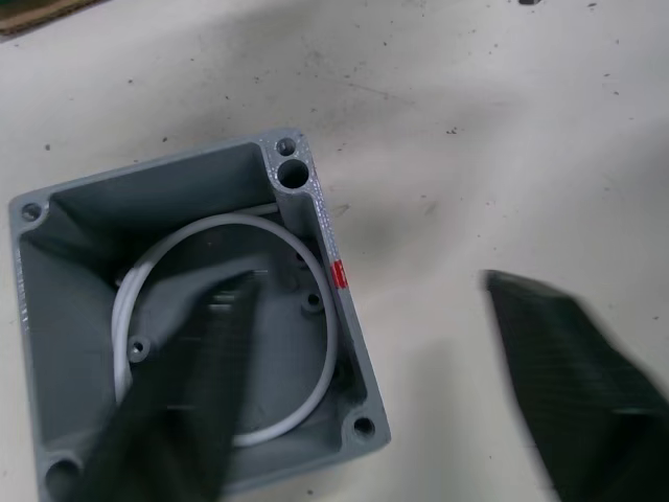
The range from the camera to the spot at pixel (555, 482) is 7.4 cm.
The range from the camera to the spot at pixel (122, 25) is 15.3 cm.
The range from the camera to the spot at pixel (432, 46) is 15.4 cm.
